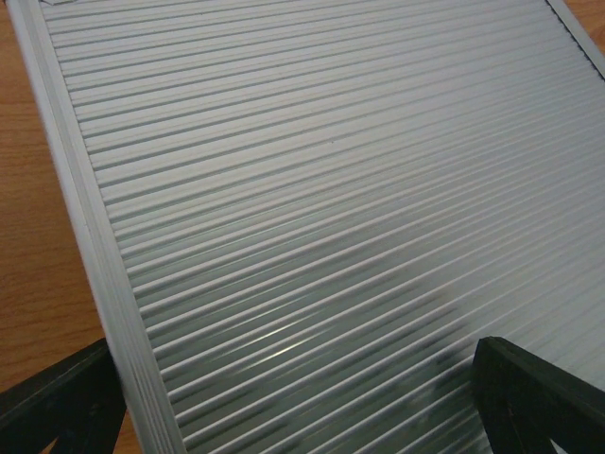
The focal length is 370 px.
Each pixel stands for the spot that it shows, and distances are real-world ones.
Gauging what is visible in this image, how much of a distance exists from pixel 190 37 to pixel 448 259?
0.321 feet

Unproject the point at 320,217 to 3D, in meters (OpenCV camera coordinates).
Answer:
(0.006, -0.003, 0.098)

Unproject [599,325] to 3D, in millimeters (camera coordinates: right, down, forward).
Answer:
(90, 29, 109)

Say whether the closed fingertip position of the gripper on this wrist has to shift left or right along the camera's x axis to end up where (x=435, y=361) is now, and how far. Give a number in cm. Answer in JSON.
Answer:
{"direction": "right", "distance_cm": 3.4}

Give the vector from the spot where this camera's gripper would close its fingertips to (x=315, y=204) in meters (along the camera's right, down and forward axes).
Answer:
(0.004, -0.041, 0.004)

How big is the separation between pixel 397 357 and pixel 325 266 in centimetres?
2.9

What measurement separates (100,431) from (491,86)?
0.504 ft

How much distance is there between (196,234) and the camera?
0.090 meters

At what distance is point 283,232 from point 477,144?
0.234ft

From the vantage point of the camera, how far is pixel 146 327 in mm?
82

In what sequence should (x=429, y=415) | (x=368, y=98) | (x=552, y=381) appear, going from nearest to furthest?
1. (x=552, y=381)
2. (x=429, y=415)
3. (x=368, y=98)

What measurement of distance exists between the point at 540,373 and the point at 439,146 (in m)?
0.069

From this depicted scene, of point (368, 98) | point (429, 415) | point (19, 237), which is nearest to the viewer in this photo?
point (429, 415)

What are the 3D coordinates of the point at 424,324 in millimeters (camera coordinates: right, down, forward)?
(33, 25, 95)

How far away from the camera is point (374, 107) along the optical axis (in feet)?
0.371

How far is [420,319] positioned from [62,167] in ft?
0.316

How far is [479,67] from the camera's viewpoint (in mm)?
130

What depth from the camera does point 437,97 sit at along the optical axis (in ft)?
0.395

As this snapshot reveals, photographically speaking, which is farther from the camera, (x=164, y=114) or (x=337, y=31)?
(x=337, y=31)

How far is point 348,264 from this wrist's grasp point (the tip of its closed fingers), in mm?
28

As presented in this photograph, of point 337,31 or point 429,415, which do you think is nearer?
point 429,415

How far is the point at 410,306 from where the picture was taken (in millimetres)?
96

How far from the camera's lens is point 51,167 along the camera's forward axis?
14.5 cm

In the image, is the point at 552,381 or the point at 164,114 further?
the point at 164,114

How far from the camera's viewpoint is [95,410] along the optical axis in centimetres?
8.1

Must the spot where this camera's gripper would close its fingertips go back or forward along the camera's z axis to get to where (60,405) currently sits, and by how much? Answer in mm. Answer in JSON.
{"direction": "back", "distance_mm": 26}

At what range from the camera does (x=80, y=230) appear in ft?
0.278
